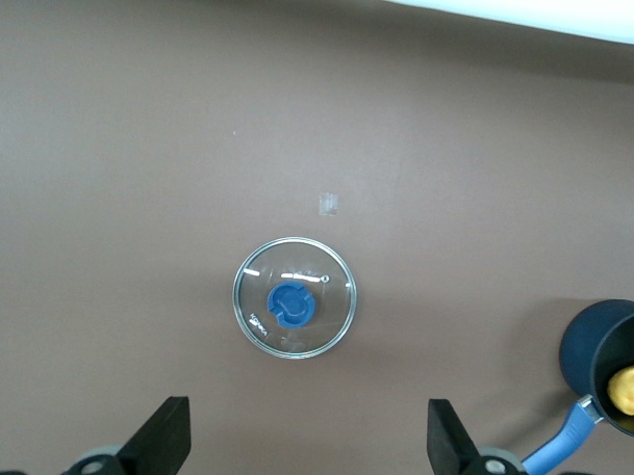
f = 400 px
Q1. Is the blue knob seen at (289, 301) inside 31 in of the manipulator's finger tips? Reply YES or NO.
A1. YES

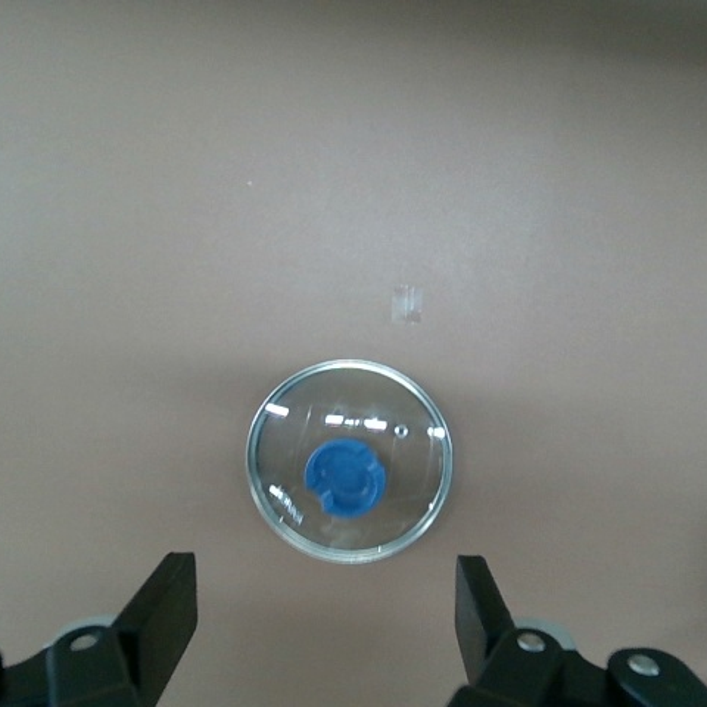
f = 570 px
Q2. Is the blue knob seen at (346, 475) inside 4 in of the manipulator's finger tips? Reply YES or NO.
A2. NO

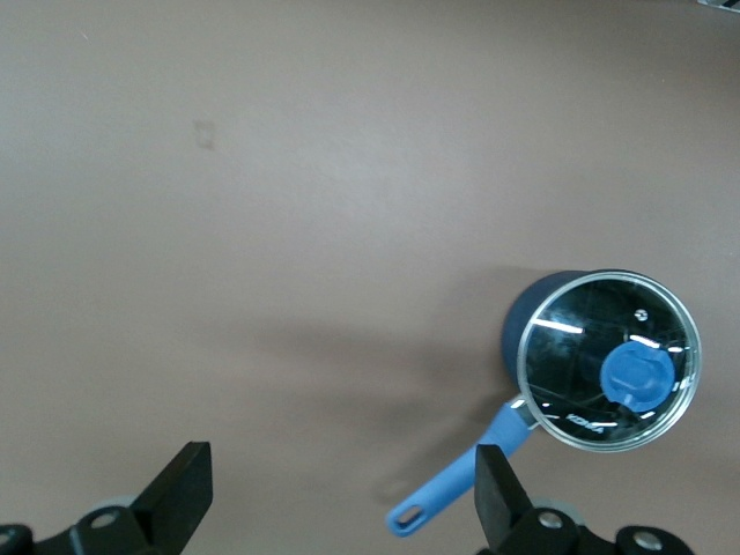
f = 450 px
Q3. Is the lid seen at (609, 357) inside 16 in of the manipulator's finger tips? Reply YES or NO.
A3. YES

